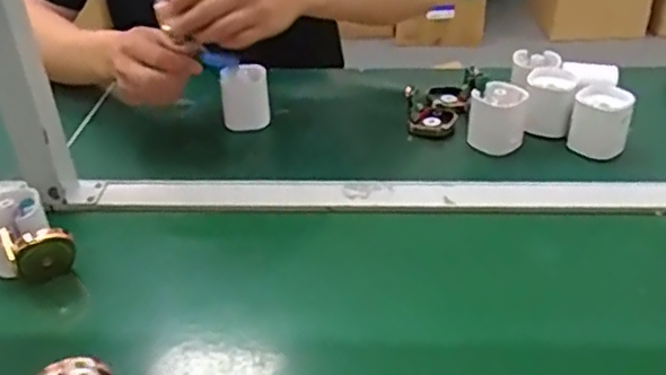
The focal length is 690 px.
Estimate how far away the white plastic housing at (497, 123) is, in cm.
78.3
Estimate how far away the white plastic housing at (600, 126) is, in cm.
77.9
